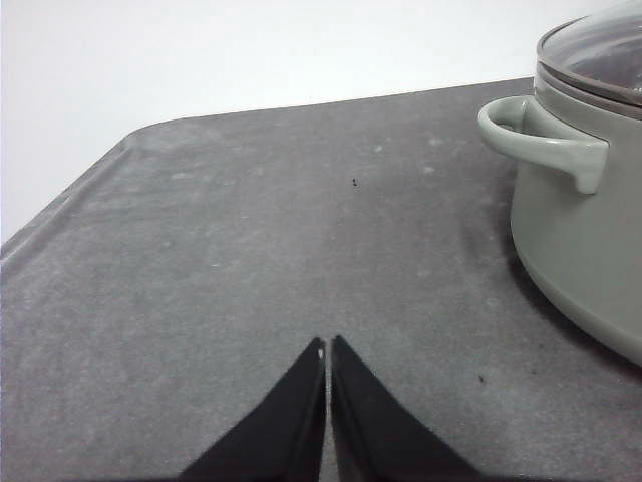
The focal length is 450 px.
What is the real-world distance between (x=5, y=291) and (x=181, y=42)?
45.8 cm

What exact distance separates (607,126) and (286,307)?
219 mm

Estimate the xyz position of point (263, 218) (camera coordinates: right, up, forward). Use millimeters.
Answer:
(-68, 21, 436)

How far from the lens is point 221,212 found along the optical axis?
0.457m

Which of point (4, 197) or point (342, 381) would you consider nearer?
point (342, 381)

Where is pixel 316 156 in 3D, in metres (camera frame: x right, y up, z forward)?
(-0.021, 0.101, 0.549)

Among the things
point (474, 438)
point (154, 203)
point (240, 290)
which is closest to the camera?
point (474, 438)

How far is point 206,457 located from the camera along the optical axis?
74 mm

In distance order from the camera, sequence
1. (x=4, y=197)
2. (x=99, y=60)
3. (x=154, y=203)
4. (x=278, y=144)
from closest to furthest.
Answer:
(x=154, y=203)
(x=278, y=144)
(x=99, y=60)
(x=4, y=197)

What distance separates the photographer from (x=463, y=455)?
0.714 feet

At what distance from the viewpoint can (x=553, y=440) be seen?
21.8 cm

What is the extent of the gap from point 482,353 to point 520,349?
0.072ft

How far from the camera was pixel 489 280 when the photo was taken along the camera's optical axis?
1.049 feet

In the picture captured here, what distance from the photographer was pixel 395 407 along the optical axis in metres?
0.089

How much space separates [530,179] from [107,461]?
0.278m

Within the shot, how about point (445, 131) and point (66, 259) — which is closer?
point (66, 259)

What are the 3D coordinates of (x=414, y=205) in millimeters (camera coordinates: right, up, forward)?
(75, 32, 421)

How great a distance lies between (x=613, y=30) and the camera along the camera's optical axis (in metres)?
0.297

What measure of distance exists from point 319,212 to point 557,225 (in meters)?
0.234

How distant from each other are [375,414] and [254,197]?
410 mm

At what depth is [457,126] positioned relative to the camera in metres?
0.571

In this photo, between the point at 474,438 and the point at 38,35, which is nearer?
the point at 474,438

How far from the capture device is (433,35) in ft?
2.206
